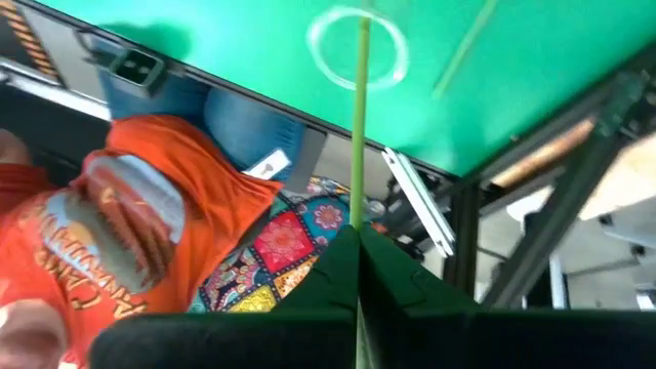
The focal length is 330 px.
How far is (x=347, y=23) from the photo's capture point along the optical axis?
0.311 meters

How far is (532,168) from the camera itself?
409 mm

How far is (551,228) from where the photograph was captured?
0.915 feet

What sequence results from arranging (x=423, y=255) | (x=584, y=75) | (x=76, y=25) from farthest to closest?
(x=423, y=255) > (x=76, y=25) > (x=584, y=75)

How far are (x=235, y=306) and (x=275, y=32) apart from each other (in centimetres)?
200.0

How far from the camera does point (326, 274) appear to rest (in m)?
0.069

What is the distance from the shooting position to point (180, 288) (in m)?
0.810

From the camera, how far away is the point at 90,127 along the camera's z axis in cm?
245.1

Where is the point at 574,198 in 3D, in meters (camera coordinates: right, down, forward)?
(0.204, 0.013, 0.272)

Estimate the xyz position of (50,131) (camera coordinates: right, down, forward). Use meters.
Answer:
(-1.956, -0.364, 2.328)

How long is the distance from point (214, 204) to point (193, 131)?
0.176m

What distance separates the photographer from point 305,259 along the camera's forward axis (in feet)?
7.821

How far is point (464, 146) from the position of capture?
16.34 inches

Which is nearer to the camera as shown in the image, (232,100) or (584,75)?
(584,75)

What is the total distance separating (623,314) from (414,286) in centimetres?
3.3

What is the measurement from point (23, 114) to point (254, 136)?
2.541 meters

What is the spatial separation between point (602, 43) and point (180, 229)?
30.28 inches

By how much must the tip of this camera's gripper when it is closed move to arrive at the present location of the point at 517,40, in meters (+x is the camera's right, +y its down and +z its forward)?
(0.152, -0.141, 0.174)

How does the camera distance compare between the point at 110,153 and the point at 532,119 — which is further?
the point at 110,153

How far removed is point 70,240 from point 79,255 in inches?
1.52

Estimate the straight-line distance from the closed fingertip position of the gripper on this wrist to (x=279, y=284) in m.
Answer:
2.229

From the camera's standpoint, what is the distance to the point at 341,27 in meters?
0.317

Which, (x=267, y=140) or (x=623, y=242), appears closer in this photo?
(x=267, y=140)

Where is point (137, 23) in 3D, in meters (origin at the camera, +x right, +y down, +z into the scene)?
(-0.222, -0.187, 0.386)

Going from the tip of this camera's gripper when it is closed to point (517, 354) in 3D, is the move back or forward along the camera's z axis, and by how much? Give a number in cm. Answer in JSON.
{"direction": "back", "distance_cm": 7.4}

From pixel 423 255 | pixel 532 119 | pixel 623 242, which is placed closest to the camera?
pixel 532 119

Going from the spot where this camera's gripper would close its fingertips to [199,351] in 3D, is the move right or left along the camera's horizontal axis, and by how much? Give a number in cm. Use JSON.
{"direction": "left", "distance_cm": 2.4}
